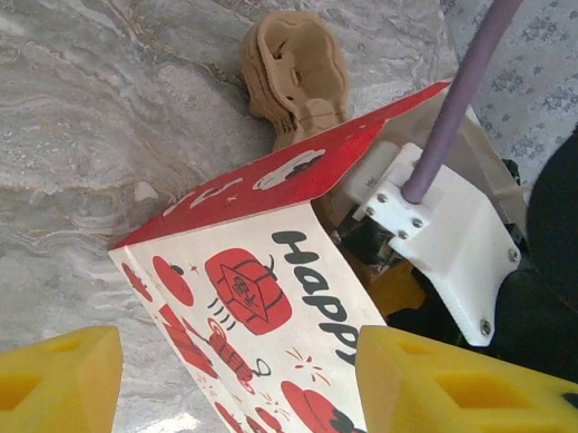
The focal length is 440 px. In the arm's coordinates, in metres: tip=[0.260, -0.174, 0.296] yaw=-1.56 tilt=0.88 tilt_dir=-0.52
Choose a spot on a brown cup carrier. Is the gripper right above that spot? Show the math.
Brown cup carrier: at (295, 74)
Where the gripper would land: (44, 320)
Gap right in the picture ~ 0.219 m
Gap up in the picture ~ 0.254 m
Picture right, in the arm's axes = (cos(yaw), sin(yaw)) = (cos(-1.56), sin(-1.56)) = (0.011, -1.000)
Picture up, in the arm's axes = (-sin(yaw), cos(yaw)) = (1.000, 0.011)
Move = gap right * picture right + gap up * picture up = 0.219 * (0.011, -1.000) + 0.254 * (1.000, 0.011) = (0.256, -0.216) m
Target = tip + move = (0.260, -0.174) + (0.256, -0.216) = (0.516, -0.390) m
Length of the move = sqrt(0.256**2 + (-0.216)**2) = 0.335 m
Lined up (within 0.02 m)? 0.335 >= 0.02, so no
